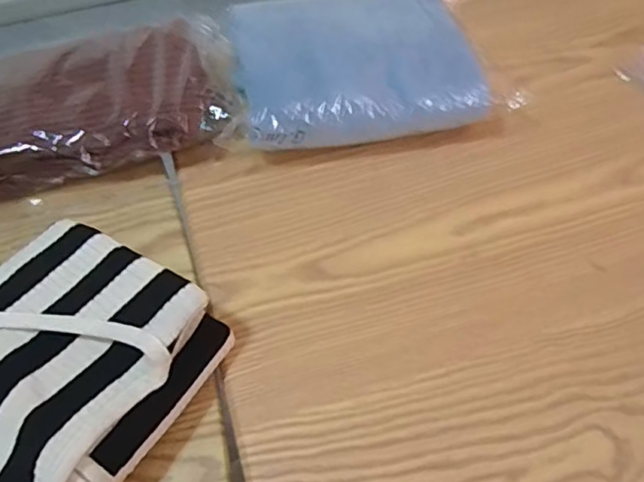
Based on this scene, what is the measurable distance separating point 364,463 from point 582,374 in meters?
0.17

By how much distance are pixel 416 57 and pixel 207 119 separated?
19.2cm

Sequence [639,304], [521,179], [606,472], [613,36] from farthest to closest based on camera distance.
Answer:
[613,36] → [521,179] → [639,304] → [606,472]

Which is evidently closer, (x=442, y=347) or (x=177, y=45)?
(x=442, y=347)

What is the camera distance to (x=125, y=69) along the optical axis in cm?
52.3

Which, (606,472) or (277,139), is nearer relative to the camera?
(606,472)

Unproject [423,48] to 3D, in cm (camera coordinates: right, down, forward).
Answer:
(9.1, -17.1, 50.6)

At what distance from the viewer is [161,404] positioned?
380 millimetres

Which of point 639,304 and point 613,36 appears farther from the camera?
point 613,36

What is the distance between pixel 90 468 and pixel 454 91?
397 millimetres

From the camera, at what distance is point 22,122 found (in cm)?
49.8

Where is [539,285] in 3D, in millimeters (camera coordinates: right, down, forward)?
(172, 35, 460)

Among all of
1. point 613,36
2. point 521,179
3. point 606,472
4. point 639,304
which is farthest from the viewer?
point 613,36

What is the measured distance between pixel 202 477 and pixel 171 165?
0.28 metres

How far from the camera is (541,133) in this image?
1.804 feet

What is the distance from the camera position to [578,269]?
1.537ft

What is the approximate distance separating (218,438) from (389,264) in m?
0.19

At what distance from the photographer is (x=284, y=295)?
0.46 meters

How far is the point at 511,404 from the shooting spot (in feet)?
1.35

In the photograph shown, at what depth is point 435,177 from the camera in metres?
0.52

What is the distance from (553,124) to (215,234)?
0.34 meters

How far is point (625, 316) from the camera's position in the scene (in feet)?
1.47

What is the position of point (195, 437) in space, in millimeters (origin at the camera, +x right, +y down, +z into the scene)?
(-88, 136, 406)
